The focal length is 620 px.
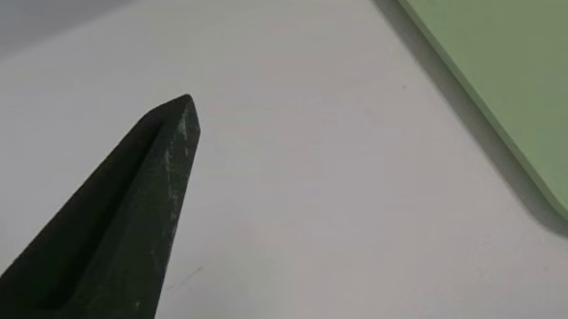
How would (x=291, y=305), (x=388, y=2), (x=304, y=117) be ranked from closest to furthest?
1. (x=291, y=305)
2. (x=304, y=117)
3. (x=388, y=2)

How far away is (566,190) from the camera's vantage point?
274 millimetres

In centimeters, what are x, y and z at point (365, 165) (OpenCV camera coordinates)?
(3.8, 0.3, 28.2)

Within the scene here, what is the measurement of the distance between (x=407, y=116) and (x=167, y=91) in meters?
0.112

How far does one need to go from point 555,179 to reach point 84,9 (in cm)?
23.8

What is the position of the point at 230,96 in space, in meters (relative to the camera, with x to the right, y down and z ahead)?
(-0.023, -0.029, 0.295)

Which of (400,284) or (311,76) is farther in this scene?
(311,76)

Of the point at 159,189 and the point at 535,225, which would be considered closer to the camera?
the point at 159,189

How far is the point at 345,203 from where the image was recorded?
277 millimetres

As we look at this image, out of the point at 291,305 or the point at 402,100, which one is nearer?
the point at 291,305

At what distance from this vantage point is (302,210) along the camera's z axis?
10.84 inches

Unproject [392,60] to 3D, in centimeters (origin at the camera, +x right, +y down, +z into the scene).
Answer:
(5.4, -4.9, 30.1)

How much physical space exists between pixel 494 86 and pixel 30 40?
219mm

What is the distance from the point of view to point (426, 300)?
26.1 cm

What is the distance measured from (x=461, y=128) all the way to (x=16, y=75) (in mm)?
205

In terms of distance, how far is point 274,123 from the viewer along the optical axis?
29.0cm

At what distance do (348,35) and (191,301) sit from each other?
144 millimetres

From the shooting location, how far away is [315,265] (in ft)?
0.877

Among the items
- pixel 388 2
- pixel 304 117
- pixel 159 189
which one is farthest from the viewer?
pixel 388 2

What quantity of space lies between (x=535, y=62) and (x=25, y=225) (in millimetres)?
244

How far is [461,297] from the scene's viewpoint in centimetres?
26.1

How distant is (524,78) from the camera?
0.294m

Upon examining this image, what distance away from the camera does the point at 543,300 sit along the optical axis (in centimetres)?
25.9
